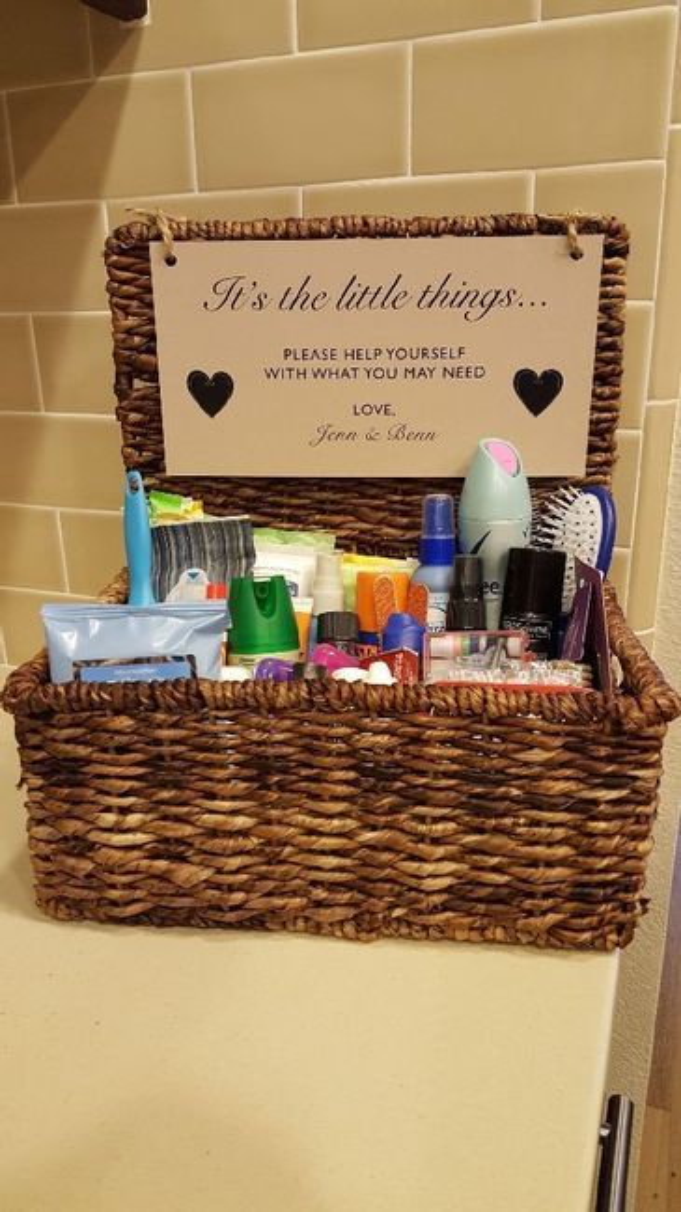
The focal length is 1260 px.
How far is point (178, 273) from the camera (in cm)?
75.8
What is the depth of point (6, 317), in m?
0.897
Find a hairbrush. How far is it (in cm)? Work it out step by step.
Location: (579, 530)
Edges: (566, 612), (583, 489)
Size in the image = √((583 - 566)² + (612 - 489)²) = 124 px
Real size ≈ 7.2 cm
Distance = focal length × real size / size in the image = 1260 × 7.2 / 124 = 73.2 cm
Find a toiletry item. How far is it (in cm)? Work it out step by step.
Location: (495, 515)
Edges: (491, 629), (497, 439)
Size in the image = √((497 - 491)² + (629 - 439)²) = 190 px
Real size ≈ 10.9 cm
Distance = focal length × real size / size in the image = 1260 × 10.9 / 190 = 72.3 cm
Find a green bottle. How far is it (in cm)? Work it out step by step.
Location: (262, 621)
Edges: (258, 580), (262, 657)
Size in the image = √((262 - 258)² + (657 - 580)²) = 77 px
Real size ≈ 4.1 cm
Distance = focal length × real size / size in the image = 1260 × 4.1 / 77 = 67.1 cm
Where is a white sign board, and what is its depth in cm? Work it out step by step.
Location: (374, 355)
Edges: (161, 362), (594, 347)
Size in the image = √((594 - 161)² + (362 - 347)²) = 433 px
Real size ≈ 26.1 cm
Distance = focal length × real size / size in the image = 1260 × 26.1 / 433 = 75.9 cm
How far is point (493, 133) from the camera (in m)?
0.757
